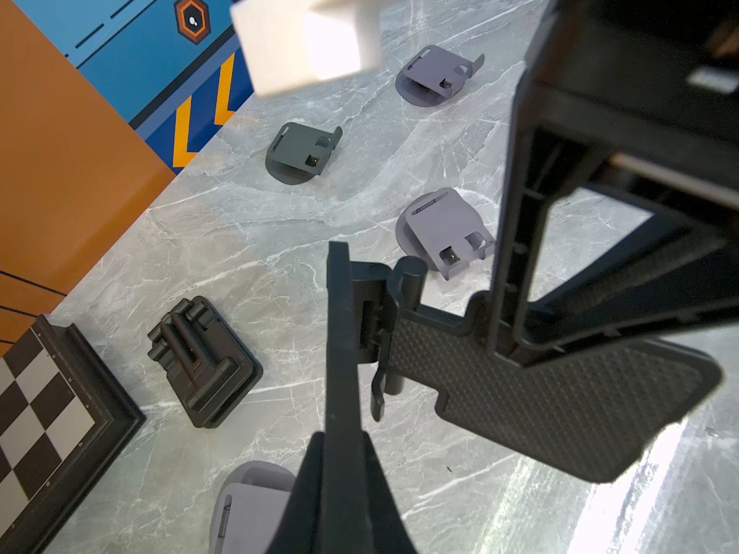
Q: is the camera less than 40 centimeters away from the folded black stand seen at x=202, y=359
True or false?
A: True
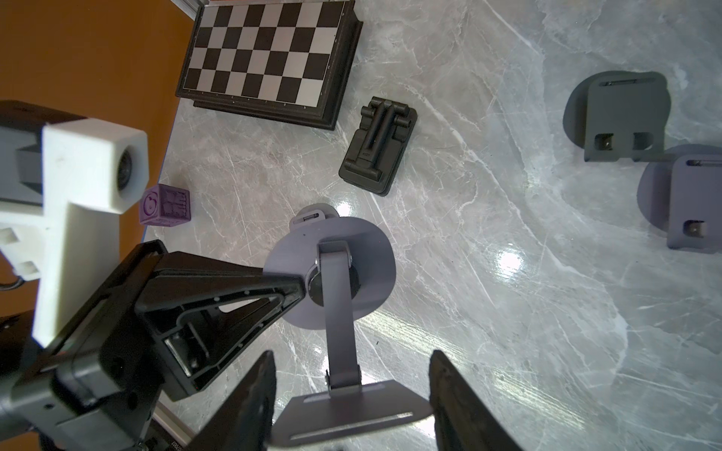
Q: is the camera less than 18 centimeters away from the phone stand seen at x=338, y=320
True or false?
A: True
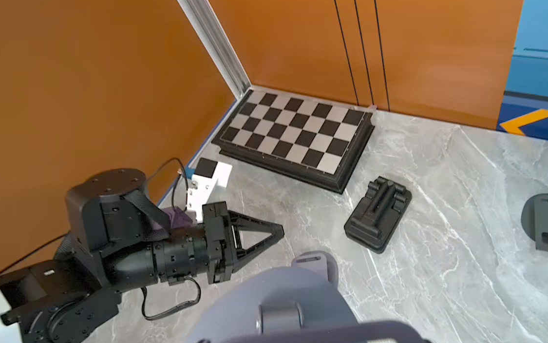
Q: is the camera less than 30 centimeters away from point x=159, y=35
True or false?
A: False
